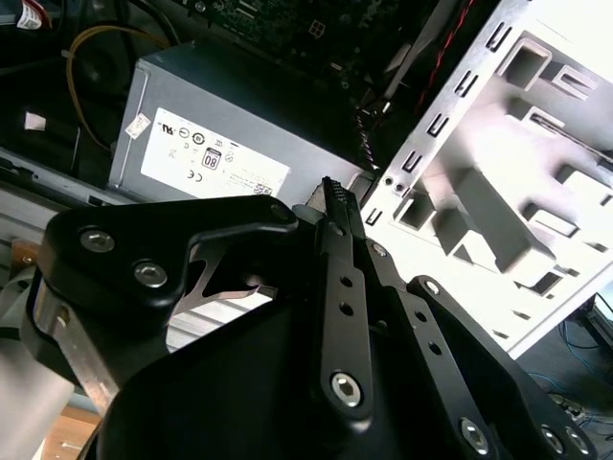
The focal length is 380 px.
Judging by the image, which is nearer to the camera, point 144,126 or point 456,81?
point 456,81

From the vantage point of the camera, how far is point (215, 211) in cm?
10.4

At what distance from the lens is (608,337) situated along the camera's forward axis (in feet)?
3.512

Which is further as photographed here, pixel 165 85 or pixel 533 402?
pixel 165 85

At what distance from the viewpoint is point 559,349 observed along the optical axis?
162.2cm

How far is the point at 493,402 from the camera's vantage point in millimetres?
89

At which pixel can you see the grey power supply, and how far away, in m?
[192, 102], 0.198 m

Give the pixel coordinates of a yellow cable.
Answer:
(70,72)

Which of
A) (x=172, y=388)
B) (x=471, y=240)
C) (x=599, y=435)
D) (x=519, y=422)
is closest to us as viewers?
(x=172, y=388)

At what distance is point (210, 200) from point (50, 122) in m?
0.165

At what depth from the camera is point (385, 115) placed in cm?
26.2

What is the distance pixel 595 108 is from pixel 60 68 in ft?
1.554

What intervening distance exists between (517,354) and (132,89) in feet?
1.831

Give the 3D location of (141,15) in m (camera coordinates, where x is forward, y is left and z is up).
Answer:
(0.307, 0.134, 0.173)

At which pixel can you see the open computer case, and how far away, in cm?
(435, 130), 18.7 cm

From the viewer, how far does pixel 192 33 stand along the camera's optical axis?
0.316 metres

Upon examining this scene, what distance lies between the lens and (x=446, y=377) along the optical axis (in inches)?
3.04

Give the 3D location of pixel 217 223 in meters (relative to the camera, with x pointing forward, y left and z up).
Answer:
(0.099, 0.023, 0.001)

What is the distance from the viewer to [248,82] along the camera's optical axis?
24.5 centimetres

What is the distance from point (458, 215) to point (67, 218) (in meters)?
0.373

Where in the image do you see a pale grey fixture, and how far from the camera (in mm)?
(517, 220), 287 mm
